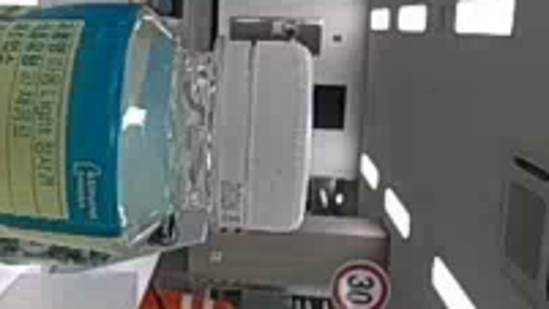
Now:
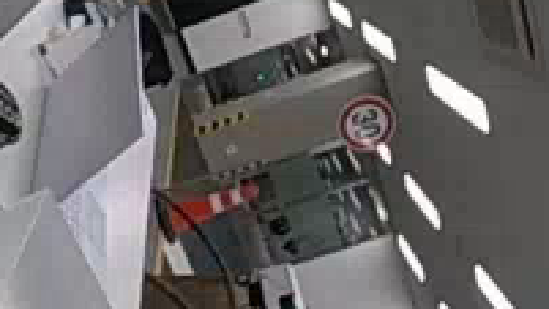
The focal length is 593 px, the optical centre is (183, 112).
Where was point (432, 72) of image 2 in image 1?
[439, 265]
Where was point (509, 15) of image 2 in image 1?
[537, 243]
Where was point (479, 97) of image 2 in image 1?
[477, 308]
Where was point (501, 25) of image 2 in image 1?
[525, 250]
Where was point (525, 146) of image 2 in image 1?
out of view
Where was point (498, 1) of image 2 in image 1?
[530, 225]
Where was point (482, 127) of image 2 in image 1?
out of view
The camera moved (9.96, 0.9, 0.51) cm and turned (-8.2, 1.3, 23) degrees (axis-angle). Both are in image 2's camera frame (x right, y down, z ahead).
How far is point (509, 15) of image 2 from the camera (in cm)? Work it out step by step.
In image 1: (537, 243)
Lens distortion: small
Without the rotation = (537, 243) rotated by (8.2, -1.3, -23) degrees = (524, 15)
Disparity in x = 524 - 509 = 15 px
Pixels from centre = 524 - 183 = 341 px
Depth = (focal length * move right - pixels from centre * move ahead) / disparity = (593 * 9.96 - 341 * 0.51) / 15 = (5906.28 - 173.91) / 15 = 5732.37 / 15 = 382.2 cm
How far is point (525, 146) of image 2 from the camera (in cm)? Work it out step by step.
In image 1: out of view, so can't triangulate
Depth ≈ 421.0 cm
